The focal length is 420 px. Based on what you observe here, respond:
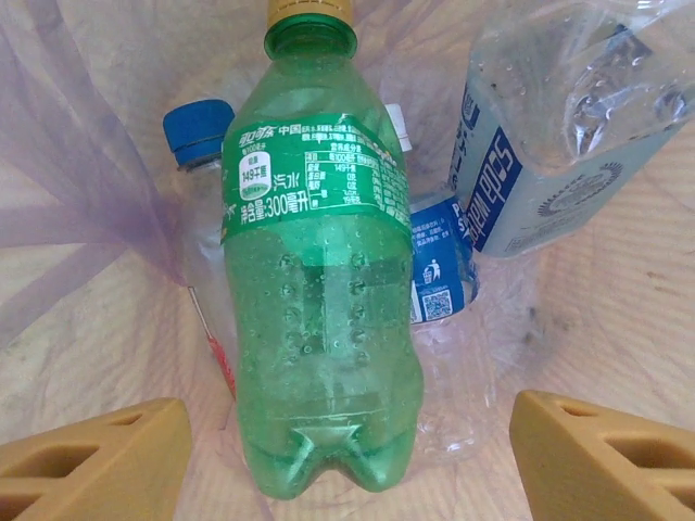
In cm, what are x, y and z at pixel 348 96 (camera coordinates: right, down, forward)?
(0.1, -4.7, 12.3)

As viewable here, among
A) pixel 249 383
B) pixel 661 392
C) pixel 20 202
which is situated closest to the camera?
pixel 249 383

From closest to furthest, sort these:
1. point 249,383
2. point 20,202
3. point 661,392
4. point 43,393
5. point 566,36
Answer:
point 566,36, point 249,383, point 661,392, point 20,202, point 43,393

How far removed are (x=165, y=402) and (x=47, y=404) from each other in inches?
8.22

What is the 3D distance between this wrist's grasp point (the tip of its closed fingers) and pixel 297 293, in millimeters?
34

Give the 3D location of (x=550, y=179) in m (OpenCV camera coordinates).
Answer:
(0.062, -0.023, 0.126)

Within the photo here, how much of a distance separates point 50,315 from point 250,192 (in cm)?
18.2

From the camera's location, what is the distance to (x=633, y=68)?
99mm

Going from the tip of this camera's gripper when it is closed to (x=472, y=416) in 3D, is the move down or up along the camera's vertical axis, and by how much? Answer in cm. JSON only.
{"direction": "down", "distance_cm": 5.4}

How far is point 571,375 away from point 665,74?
0.16 m

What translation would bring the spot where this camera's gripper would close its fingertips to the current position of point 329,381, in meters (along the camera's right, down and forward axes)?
(-0.004, -0.001, 0.019)

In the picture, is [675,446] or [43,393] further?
[43,393]

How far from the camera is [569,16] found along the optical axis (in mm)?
97

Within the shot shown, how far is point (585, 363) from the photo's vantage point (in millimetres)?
207

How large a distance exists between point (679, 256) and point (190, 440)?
0.17 m

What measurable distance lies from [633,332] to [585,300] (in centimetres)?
3.1

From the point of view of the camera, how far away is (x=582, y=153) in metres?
0.12

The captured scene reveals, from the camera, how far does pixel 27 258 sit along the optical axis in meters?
0.22

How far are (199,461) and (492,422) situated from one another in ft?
0.57

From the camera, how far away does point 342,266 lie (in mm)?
112

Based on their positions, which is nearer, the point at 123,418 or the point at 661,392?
the point at 123,418

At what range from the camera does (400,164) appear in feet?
0.43

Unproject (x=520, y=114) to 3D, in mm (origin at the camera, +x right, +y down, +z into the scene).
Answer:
(49, -40, 117)

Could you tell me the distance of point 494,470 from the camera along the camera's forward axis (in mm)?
225

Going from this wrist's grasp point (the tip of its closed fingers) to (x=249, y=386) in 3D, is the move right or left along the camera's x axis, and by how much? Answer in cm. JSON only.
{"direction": "left", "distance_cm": 2.8}

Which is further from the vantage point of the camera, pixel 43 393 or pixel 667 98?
pixel 43 393

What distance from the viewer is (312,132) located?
0.374ft
